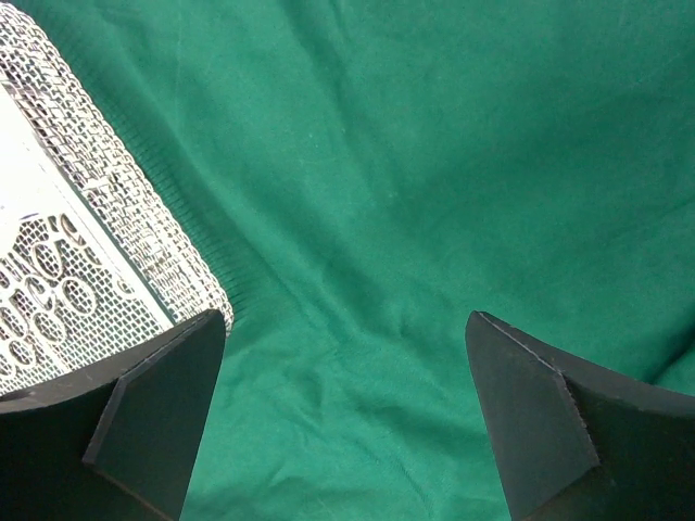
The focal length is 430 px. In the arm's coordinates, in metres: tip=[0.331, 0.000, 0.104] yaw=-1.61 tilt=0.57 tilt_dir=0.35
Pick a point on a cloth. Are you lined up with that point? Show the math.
Cloth: at (382, 168)
Spot straight below the gripper: (382, 234)
Gap right in the image ≈ 0.000 m
Gap up in the image ≈ 0.036 m
Image right, in the arm's axes = (cos(yaw), sin(yaw)) = (cos(-1.61), sin(-1.61)) = (-0.039, -0.999)
Image up, in the arm's axes = (-sin(yaw), cos(yaw)) = (0.999, -0.039)
Move = gap right × image right + gap up × image up = 0.000 × (-0.039, -0.999) + 0.036 × (0.999, -0.039) = (0.036, -0.001) m
Target = tip + move = (0.331, 0.000) + (0.036, -0.001) = (0.367, -0.001) m
Distance to move = √(0.036² + (-0.001)²) = 0.036 m
Lined up (within 0.02 m)? 0.036 ≥ 0.02, so no
